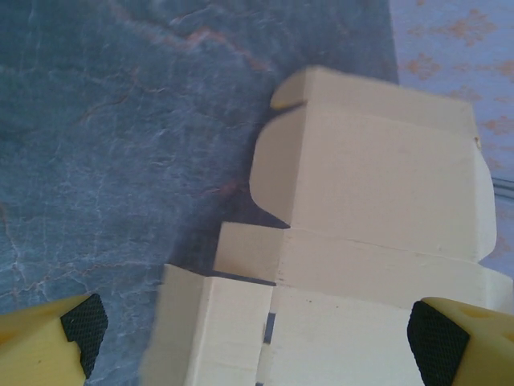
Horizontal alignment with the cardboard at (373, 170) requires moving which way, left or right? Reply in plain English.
To center on the cardboard at (373, 170), the arm must translate right.
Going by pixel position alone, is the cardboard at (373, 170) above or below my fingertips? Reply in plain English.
The cardboard at (373, 170) appears above the fingertips in the picture.
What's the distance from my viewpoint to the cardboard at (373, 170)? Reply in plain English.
The camera sees the cardboard at (373, 170) at a depth of 249 millimeters.
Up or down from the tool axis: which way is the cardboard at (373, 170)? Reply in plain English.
In the gripper's frame, pointing straight at the cardboard at (373, 170) requires the gripper to move down.
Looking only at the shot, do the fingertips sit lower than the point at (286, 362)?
No.
